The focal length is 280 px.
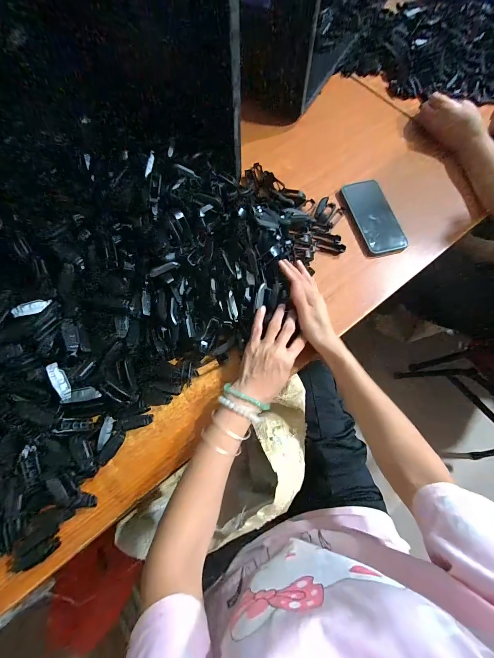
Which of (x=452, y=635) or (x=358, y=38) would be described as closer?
(x=452, y=635)

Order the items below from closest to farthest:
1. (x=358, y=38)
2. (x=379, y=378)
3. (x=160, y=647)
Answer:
(x=160, y=647) → (x=358, y=38) → (x=379, y=378)

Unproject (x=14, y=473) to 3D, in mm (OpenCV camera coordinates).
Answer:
(-290, 180, 354)

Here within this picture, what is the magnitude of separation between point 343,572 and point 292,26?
0.814 meters

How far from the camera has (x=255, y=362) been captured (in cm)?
40.0

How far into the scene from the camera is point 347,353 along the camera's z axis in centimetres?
40.5

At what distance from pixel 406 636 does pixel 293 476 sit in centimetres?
23.4

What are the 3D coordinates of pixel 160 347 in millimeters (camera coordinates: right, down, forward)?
(-125, 26, 412)

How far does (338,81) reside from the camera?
69.2cm

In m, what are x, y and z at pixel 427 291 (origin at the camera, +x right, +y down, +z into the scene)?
(0.526, -0.109, 0.828)

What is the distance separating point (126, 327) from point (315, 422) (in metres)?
0.365

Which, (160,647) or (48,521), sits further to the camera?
(48,521)

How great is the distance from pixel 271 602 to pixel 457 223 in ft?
2.068

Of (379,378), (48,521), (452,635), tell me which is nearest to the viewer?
(452,635)

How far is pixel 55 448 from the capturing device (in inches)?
14.13

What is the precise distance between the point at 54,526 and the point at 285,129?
797 millimetres

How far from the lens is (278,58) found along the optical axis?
55.3 centimetres

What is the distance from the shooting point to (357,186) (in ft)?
1.857

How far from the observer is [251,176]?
22.58 inches

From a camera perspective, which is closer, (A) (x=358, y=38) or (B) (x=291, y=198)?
(B) (x=291, y=198)

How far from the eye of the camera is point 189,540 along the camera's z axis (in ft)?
0.993

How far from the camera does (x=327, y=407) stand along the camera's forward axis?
533 millimetres

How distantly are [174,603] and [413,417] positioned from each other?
102.2 cm
